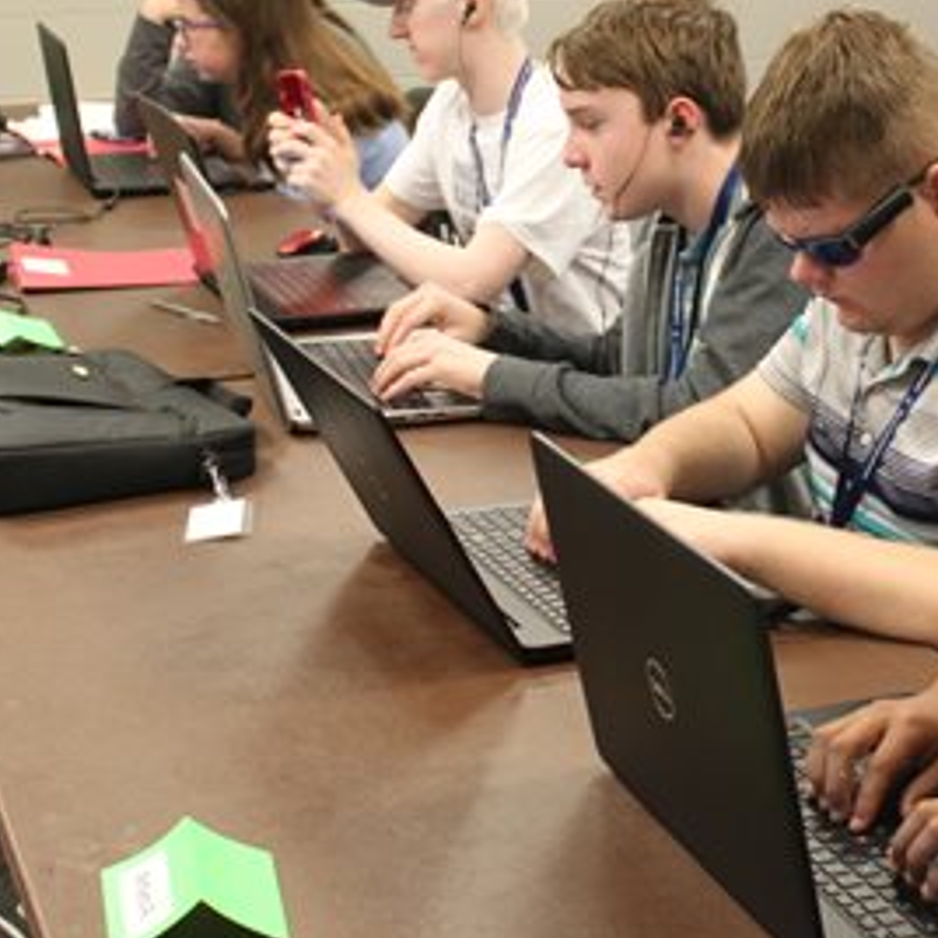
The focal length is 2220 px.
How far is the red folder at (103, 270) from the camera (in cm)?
322.9
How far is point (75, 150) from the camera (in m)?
3.941
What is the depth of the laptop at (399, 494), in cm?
194.6
